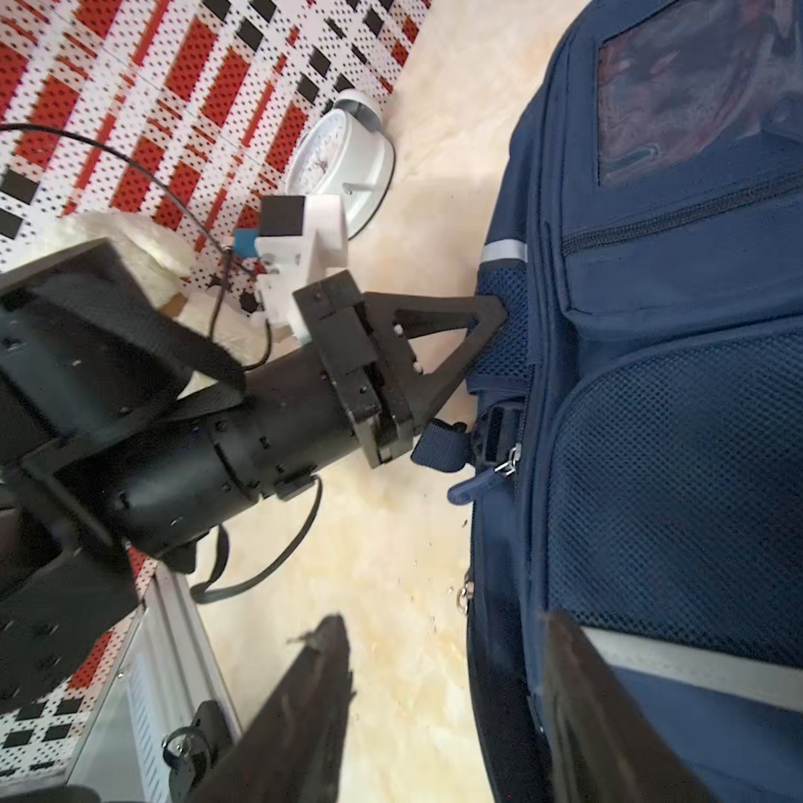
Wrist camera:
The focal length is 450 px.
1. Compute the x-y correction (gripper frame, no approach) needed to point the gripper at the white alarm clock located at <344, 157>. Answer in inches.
left: 3.5 inches, up: 3.5 inches
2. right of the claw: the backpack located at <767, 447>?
yes
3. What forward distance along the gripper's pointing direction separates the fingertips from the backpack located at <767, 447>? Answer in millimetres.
60 millimetres
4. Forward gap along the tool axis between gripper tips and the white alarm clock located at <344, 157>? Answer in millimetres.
411 millimetres
